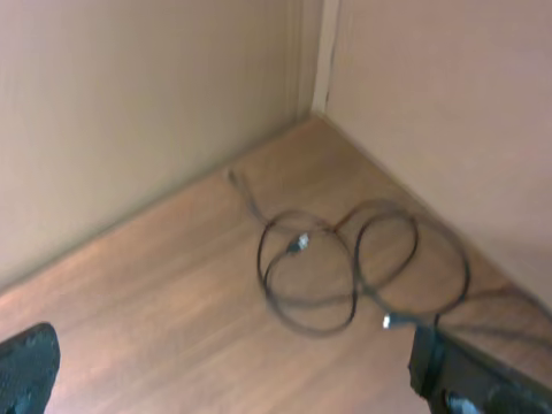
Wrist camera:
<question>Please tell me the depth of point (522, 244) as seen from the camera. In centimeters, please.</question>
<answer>About 46.9 centimeters</answer>
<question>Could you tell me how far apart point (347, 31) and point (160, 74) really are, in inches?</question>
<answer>About 10.3 inches</answer>
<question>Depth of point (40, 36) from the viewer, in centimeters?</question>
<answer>About 32.7 centimeters</answer>
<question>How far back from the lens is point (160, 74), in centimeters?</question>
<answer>About 43.8 centimeters</answer>
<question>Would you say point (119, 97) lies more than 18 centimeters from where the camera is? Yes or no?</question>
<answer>Yes</answer>
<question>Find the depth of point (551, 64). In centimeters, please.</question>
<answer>About 34.6 centimeters</answer>
